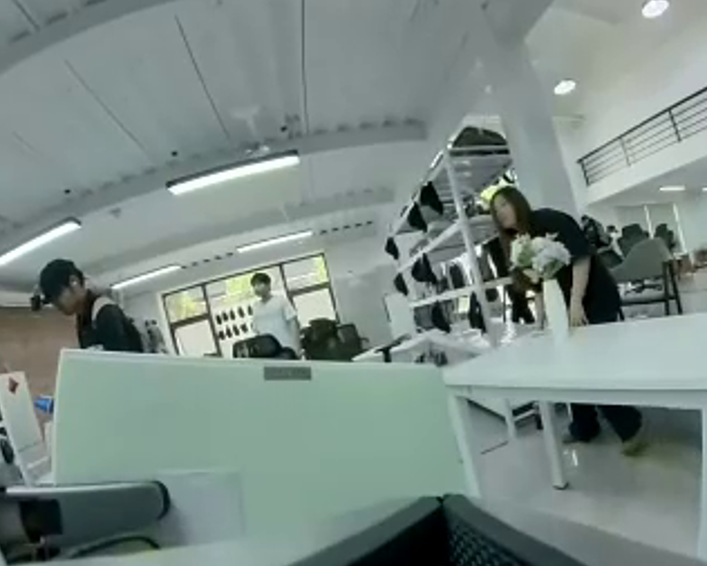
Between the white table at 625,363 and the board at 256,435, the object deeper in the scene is the white table.
